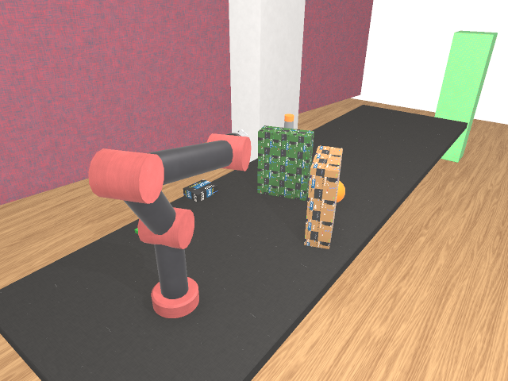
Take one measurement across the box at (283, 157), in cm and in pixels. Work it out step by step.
True span ≈ 21.5 cm
Endpoints: (279, 196), (287, 128)
Span in pixels = √((287 − 279)² + (196 − 128)²) = 68 px
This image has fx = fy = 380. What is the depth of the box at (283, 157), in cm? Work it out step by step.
Depth = focal length × true span ÷ span in pixels = 380 × 21.5 ÷ 68 = 120.1 cm
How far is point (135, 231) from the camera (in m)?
1.012
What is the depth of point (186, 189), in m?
1.181
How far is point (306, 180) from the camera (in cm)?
114.0
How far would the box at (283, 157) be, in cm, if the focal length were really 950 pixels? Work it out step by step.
Depth = focal length × true span ÷ span in pixels = 950 × 21.5 ÷ 68 = 300.4 cm
